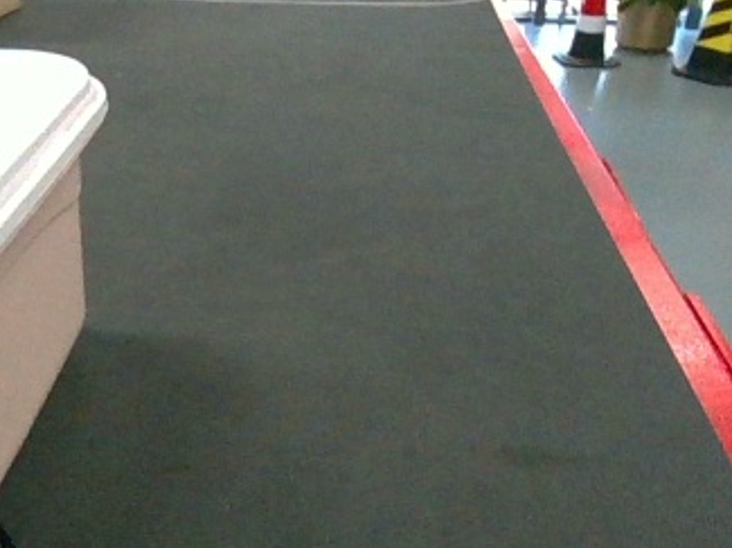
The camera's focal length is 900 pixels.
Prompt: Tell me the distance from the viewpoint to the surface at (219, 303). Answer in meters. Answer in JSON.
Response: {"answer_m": 0.597}

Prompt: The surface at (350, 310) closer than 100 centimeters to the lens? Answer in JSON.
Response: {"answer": true}

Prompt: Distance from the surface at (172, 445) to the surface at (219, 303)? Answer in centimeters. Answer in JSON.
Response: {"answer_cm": 15.8}

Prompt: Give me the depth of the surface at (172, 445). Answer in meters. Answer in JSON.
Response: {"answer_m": 0.455}

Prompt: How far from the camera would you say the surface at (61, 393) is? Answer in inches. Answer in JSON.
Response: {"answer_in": 19.2}

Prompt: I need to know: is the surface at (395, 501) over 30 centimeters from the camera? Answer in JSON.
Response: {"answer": true}

